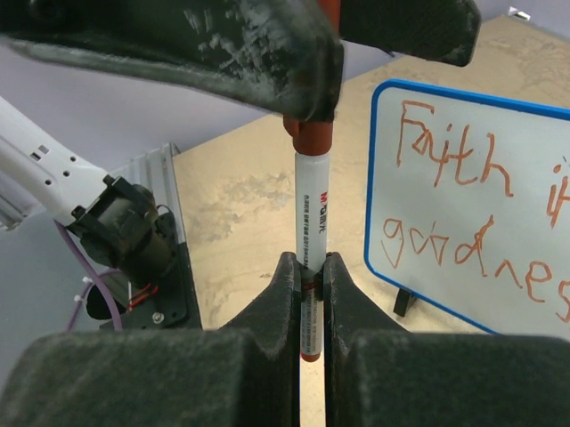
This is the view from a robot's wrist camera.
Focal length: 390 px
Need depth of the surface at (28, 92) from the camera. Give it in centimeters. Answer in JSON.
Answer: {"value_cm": 63.3}
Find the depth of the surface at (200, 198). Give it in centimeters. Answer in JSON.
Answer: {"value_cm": 63.3}
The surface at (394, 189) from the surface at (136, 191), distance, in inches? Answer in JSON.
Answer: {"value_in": 11.3}
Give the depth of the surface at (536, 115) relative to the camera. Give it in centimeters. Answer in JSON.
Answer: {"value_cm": 23.8}
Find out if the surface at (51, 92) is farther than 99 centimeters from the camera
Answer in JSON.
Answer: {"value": false}
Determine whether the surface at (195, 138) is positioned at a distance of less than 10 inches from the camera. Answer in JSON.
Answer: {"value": false}
